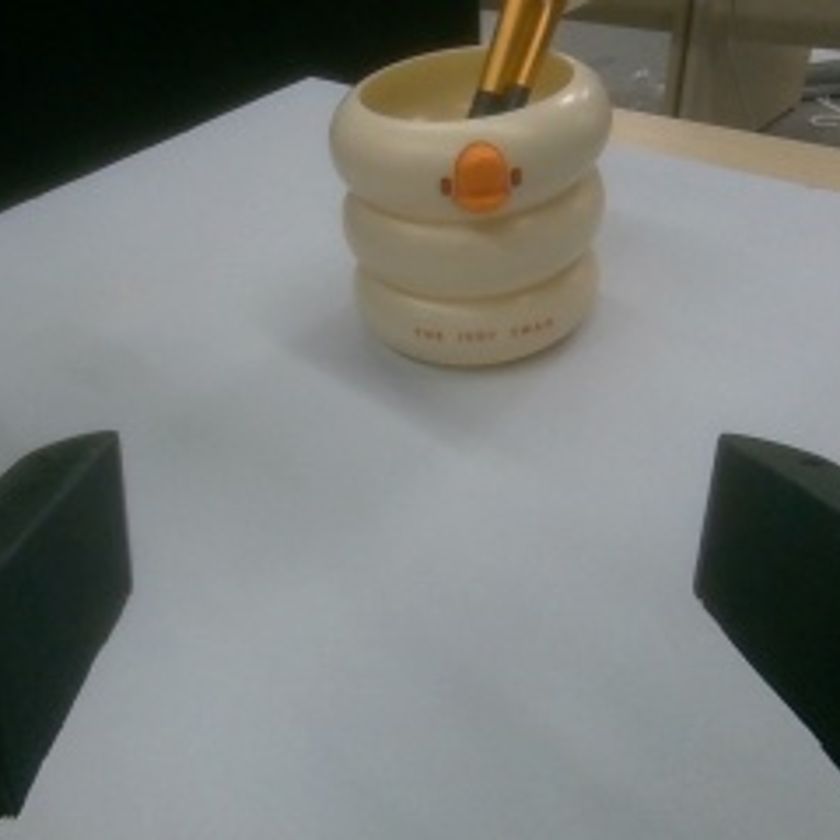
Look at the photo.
the holder broader than 7.8 inches
Yes or no?
No
How far does the brush handle lie from the point of view of this shot? Measure in inches. Tell me briefly.
Along the camera's viewing axis, the brush handle is 11.2 inches out.
